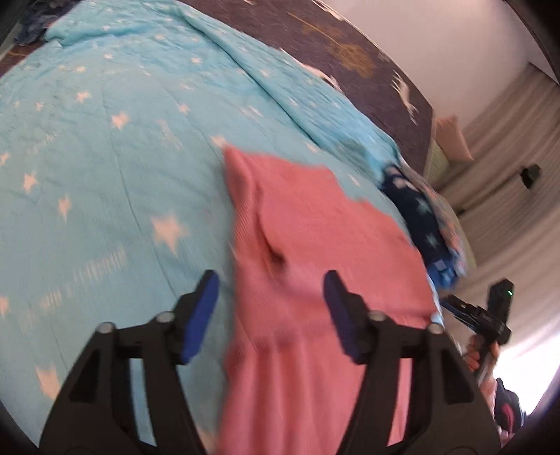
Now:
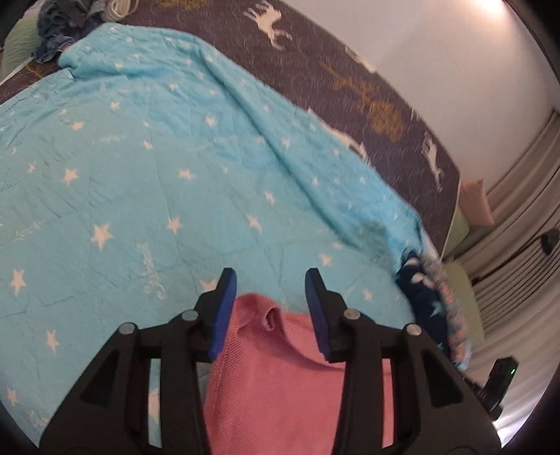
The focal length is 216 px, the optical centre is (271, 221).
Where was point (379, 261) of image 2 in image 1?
[362, 175]
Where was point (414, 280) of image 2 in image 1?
[398, 184]
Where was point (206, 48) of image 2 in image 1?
[183, 7]
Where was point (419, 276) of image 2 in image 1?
[402, 181]
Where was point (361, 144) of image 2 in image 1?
[333, 79]
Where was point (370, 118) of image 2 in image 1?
[339, 58]
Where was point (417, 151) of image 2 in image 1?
[388, 87]
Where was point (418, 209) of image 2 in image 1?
[395, 139]
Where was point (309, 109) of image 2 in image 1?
[281, 49]
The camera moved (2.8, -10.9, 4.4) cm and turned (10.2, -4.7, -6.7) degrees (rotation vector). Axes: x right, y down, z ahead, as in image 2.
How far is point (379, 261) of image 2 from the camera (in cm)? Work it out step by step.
In image 1: (362, 175)
Lens distortion: too large to triangulate
Depth ≈ 55.3 cm
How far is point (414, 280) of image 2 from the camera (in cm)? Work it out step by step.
In image 1: (398, 184)
Lens distortion: too large to triangulate
Depth ≈ 43.0 cm
